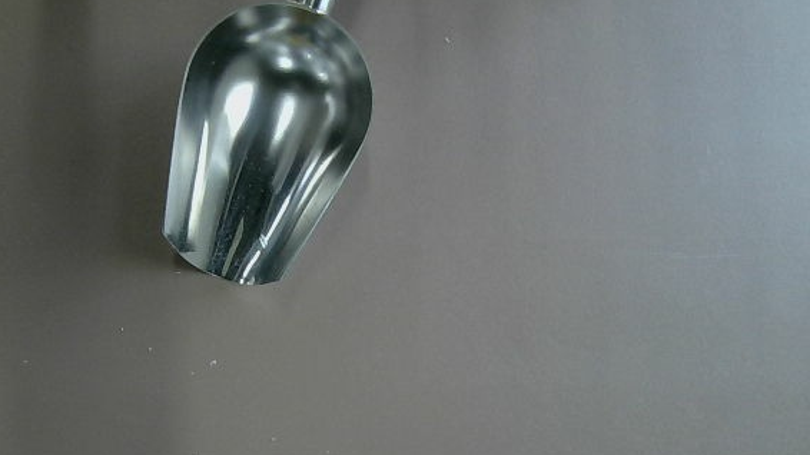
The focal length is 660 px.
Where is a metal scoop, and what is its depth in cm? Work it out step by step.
Pixel: (268, 139)
Opposite edges: (181, 87), (371, 114)
Size in pixels = √((371 - 181)² + (114 - 87)²) = 192 px
Actual size ≈ 9.6 cm
Distance = focal length · actual size / size in pixels = 660 · 9.6 / 192 = 33.0 cm
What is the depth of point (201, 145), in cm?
34.1
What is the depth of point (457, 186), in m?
0.382
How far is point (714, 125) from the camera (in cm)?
39.6
